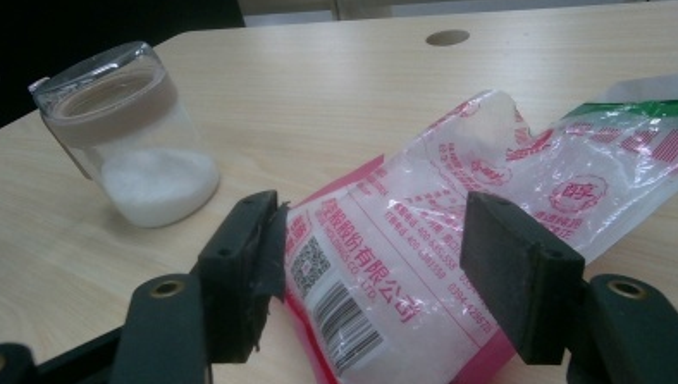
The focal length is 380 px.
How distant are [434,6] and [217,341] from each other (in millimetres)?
1941

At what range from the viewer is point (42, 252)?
28.5cm

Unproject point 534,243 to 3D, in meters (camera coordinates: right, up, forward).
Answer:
(0.037, -0.010, 0.071)

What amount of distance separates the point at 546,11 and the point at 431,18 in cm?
13.6

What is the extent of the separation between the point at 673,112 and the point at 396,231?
0.12 metres

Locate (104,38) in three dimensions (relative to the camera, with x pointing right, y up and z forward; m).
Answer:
(-0.608, 0.396, 0.956)

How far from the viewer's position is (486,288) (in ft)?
0.29

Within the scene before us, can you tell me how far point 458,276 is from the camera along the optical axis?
0.13 metres

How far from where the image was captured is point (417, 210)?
0.15 m

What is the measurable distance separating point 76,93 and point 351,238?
0.20m

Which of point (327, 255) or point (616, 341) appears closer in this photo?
point (616, 341)

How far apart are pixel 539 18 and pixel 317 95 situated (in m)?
0.27

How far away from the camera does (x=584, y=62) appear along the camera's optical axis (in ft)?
1.09

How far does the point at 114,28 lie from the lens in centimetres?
97.8

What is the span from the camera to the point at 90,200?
32.7 cm

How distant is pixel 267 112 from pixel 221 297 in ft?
1.10

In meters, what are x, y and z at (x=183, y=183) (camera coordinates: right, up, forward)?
(-0.111, 0.006, 0.267)

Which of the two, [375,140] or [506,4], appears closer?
[375,140]

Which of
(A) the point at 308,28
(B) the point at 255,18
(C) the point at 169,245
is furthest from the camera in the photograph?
(B) the point at 255,18

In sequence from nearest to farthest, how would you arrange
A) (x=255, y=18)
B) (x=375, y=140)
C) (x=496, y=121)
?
(x=496, y=121)
(x=375, y=140)
(x=255, y=18)

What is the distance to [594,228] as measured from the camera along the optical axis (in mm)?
128

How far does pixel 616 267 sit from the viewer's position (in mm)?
182

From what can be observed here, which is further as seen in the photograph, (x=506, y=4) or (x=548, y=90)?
(x=506, y=4)
